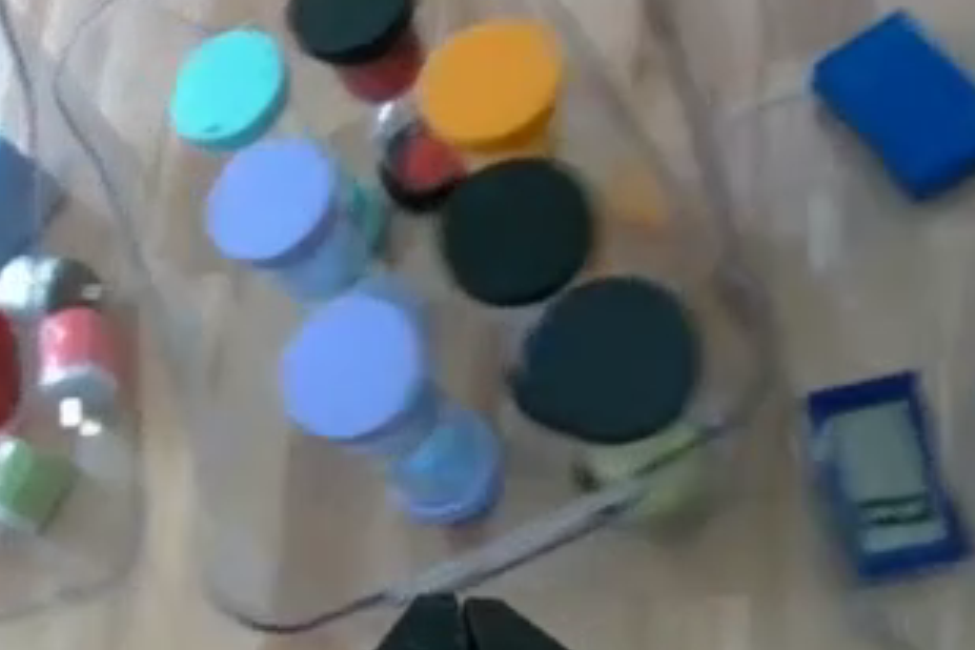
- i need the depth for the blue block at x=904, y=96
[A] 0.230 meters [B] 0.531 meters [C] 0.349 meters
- C
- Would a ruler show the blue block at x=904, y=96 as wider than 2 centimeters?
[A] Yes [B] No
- A
